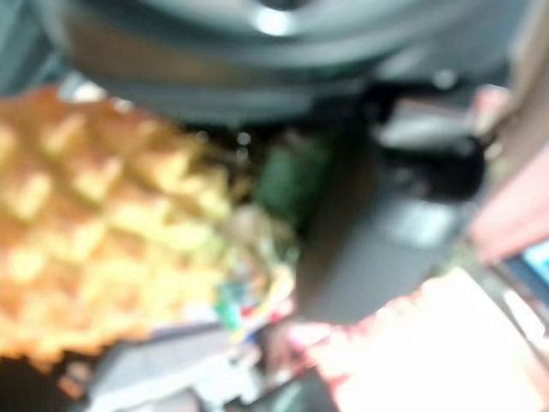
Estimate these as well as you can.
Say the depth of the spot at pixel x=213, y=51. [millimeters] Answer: 42 mm, roughly.
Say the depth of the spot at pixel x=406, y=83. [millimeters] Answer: 46 mm, roughly.
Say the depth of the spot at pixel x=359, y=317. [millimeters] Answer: 69 mm, roughly.
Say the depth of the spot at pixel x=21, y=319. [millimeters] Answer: 83 mm, roughly.
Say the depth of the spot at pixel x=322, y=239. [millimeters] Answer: 65 mm, roughly.
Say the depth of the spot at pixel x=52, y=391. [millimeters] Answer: 122 mm, roughly.
